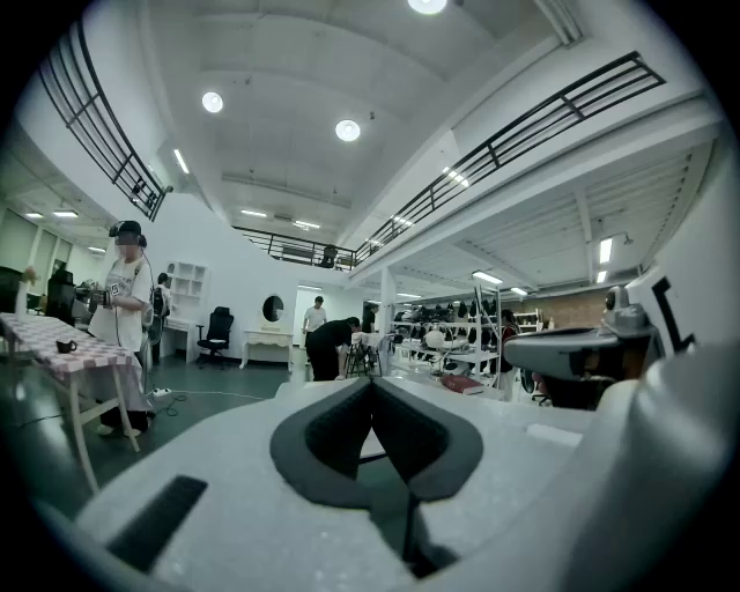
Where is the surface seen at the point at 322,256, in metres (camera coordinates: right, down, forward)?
(-1.713, -1.214, 6.084)

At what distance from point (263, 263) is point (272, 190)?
4.382m

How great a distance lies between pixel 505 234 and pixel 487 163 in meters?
1.172

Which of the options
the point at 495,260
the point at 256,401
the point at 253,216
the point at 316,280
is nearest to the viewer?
the point at 256,401

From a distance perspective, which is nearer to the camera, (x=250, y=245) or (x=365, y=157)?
(x=250, y=245)

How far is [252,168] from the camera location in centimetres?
477.7

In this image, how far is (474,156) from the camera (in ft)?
7.011

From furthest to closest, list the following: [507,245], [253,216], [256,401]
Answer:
[253,216], [507,245], [256,401]

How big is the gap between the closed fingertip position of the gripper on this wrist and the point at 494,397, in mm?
1049

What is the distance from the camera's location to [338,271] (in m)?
5.921

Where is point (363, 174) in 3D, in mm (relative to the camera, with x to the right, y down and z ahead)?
(-209, -3953, 5317)

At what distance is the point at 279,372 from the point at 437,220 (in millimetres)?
3771

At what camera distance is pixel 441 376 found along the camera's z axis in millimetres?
1106

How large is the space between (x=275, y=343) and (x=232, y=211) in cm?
758.7

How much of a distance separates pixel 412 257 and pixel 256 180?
21.641ft

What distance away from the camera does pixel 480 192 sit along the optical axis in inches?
67.56

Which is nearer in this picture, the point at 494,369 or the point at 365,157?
the point at 494,369

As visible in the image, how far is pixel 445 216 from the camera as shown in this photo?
228.2 cm

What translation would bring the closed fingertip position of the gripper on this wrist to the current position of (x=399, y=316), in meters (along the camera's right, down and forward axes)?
(0.567, 0.459, 3.221)

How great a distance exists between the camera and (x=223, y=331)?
9.072 feet

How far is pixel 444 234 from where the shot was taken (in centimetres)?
235.5

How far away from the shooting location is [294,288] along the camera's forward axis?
3797 millimetres

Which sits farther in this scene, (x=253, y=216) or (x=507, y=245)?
(x=253, y=216)

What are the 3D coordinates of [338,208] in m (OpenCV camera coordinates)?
(-1.377, -3.549, 7.165)

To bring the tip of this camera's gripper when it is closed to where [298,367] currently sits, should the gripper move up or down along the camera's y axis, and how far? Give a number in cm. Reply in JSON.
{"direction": "down", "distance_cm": 162.5}

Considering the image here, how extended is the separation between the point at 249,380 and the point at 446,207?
3.932 metres

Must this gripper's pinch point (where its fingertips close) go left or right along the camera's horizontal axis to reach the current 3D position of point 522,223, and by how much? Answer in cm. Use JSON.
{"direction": "right", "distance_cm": 229.0}
